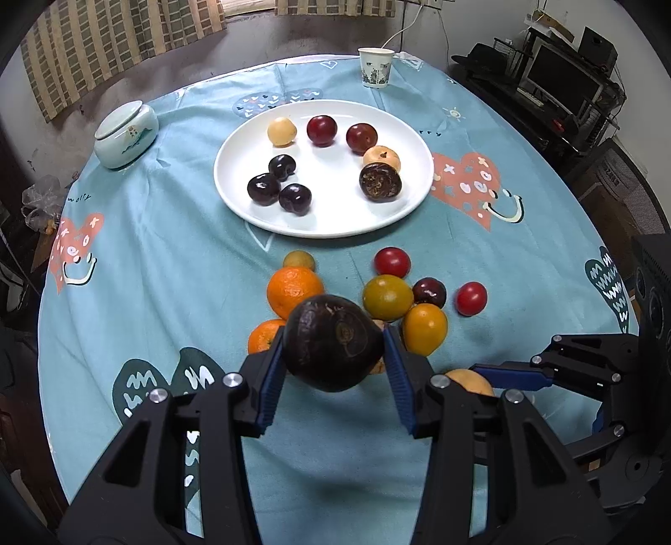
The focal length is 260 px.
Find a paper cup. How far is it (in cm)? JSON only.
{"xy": [376, 59], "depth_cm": 36.7}
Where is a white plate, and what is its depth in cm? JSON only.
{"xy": [341, 211], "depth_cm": 26.2}
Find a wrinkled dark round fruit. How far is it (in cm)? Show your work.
Position in the image: (381, 184)
Endpoints: (359, 181), (401, 181)
Span in the image = 401 - 359 = 42 px
Actual span ≈ 4.2 cm
Distance from the camera = focal length * actual span / span in the image = 260 * 4.2 / 42 = 26.0 cm
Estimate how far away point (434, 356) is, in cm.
20.1
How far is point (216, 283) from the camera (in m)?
0.23
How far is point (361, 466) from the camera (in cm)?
15.4
